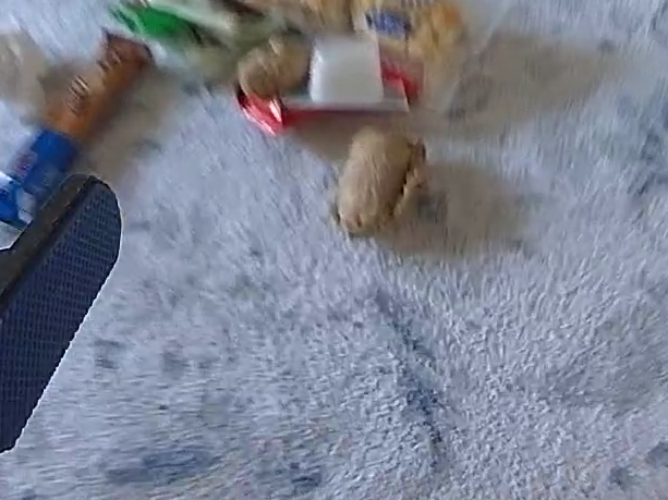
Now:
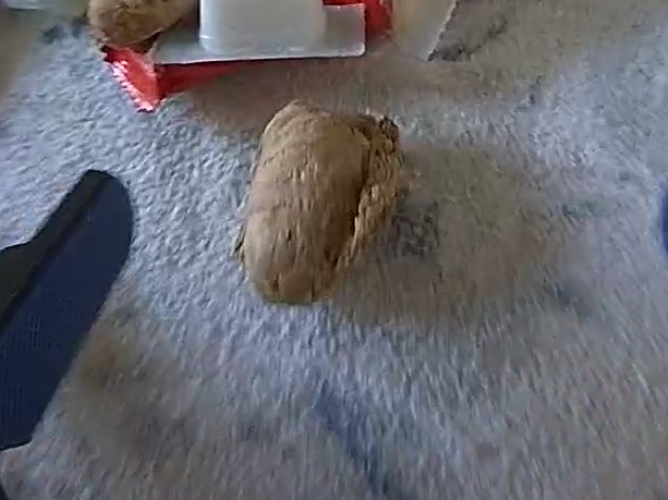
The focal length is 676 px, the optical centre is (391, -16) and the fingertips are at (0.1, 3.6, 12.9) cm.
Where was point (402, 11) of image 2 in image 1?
[427, 87]
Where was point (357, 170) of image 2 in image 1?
[406, 163]
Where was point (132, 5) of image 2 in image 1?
[270, 73]
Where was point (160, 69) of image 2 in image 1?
[283, 111]
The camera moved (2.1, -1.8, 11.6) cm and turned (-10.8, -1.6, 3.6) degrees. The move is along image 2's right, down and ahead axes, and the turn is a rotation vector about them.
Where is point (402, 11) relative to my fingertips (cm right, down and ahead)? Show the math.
Same point in image 1: (427, 87)
Lens distortion: small
Corrected for the turn = (427, 87) rotated by (10.8, 1.6, -3.6) degrees = (448, -44)
Parallax in y = -44 - 11 = -55 px
Pixels from centre = -44 - (-16) = -28 px
Depth = (focal length · move down - pixels from centre · move ahead) / parallax = (676 · (-1.8) - (-28) · 11.6) / (-55) = (-1216.8 - (-324.8)) / (-55) = -892 / (-55) = 16.2 cm
Right of the camera = (x - centre x) · depth / focal length = (402 - 391) · 16.2 / 676 = 0.3 cm
Down from the camera = (y - centre y) · depth / focal length = (11 - (-16)) · 16.2 / 676 = 0.6 cm
Offset = (right, down, depth) - fingertips = (0.3, 0.6, 16.2) - (0.1, 3.6, 12.9) = (0.2, -3.0, 3.3) cm
Would closing now pinch that exact spot? no
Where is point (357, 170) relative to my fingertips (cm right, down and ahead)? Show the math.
Same point in image 1: (406, 163)
Lens distortion: small
Corrected for the turn = (406, 163) rotated by (10.8, 1.6, -3.6) degrees = (431, 30)
Parallax in y = 30 - 170 = -140 px
Pixels from centre = 30 - (-16) = 46 px
Depth = (focal length · move down - pixels from centre · move ahead) / parallax = (676 · (-1.8) - 46 · 11.6) / (-140) = (-1216.8 - 533.6) / (-140) = -1750.4 / (-140) = 12.5 cm
Right of the camera = (x - centre x) · depth / focal length = (357 - 391) · 12.5 / 676 = -0.6 cm
Down from the camera = (y - centre y) · depth / focal length = (170 - (-16)) · 12.5 / 676 = 3.4 cm
Offset = (right, down, depth) - fingertips = (-0.6, 3.4, 12.5) - (0.1, 3.6, 12.9) = (-0.7, -0.2, -0.4) cm
Would closing now pinch that exact spot? yes
